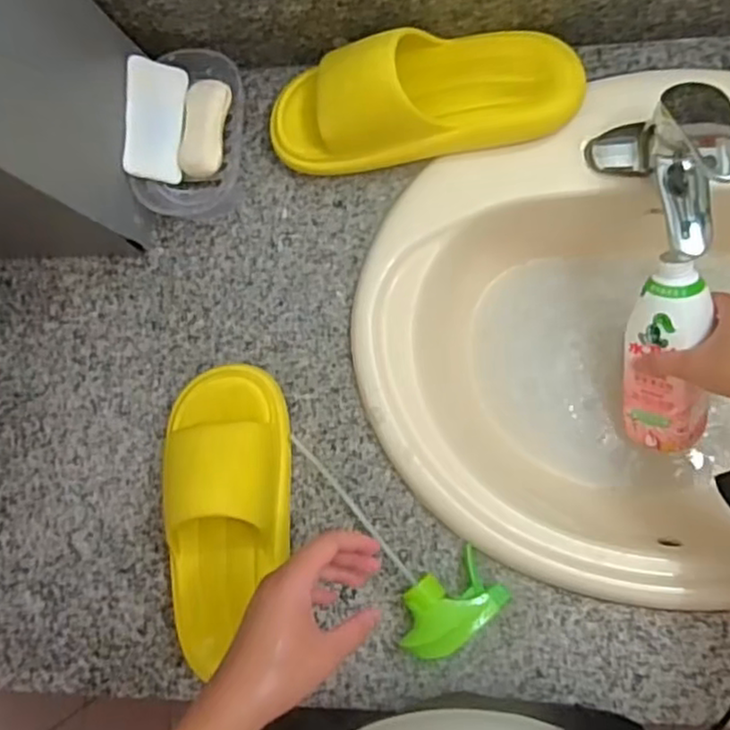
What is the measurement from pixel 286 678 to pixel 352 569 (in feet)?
0.326

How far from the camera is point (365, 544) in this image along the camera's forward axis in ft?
1.548

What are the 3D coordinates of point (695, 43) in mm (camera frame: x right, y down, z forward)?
(298, -290, 613)

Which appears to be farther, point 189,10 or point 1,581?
point 1,581

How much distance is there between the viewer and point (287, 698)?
40.0cm

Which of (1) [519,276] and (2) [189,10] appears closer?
(2) [189,10]

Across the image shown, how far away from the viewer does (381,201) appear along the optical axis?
637 millimetres

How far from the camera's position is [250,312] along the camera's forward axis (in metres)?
0.641

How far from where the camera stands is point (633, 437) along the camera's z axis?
645mm

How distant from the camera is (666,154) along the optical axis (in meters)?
0.550

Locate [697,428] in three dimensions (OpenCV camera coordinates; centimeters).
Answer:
(30.5, 5.8, 62.5)

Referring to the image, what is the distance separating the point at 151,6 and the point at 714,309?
0.538 m

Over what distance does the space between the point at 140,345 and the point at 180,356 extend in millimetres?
41

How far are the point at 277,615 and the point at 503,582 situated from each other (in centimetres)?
23.8

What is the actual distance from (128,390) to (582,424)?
441 mm

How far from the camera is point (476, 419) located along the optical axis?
0.662 meters

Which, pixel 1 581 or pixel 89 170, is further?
pixel 1 581

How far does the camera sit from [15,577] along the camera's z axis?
0.638 metres

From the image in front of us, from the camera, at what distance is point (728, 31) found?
600 millimetres

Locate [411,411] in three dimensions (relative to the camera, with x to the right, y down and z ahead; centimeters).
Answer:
(4.1, 4.2, 60.6)

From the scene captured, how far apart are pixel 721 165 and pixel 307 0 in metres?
0.358
